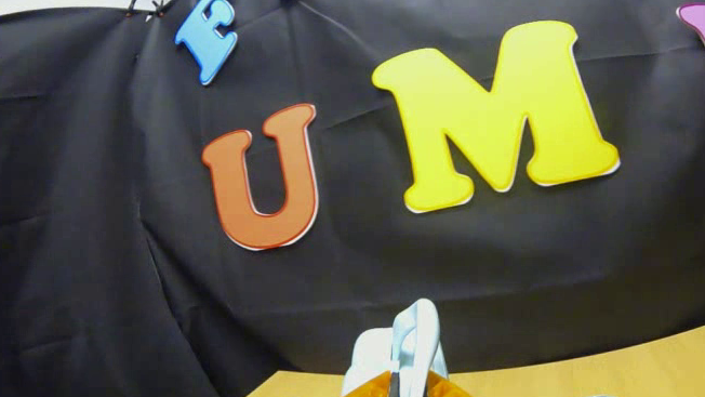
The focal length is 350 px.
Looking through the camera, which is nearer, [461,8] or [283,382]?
[461,8]

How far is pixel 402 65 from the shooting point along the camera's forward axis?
1.692 feet

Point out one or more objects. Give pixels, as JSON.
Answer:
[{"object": "lid", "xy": [409, 336]}]

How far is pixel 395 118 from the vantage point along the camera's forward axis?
1.716 feet

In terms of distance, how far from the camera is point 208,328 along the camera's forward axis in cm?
73.8

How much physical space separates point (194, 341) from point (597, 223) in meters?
0.90

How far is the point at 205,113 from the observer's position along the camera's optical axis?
72.8 cm

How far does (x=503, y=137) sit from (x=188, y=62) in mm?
781

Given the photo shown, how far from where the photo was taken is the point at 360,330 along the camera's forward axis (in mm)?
569

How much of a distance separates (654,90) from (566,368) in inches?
20.25

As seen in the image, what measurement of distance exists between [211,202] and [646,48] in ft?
2.92

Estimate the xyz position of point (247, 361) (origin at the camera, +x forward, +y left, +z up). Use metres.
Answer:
(0.717, 0.274, -0.434)

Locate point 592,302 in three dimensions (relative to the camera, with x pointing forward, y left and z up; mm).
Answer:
(394, -351, -172)

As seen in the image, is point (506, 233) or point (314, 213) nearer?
point (506, 233)

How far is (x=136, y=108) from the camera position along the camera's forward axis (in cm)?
77.7

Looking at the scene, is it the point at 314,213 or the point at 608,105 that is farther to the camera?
the point at 314,213

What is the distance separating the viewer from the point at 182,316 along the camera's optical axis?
0.72 meters

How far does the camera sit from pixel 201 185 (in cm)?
72.6
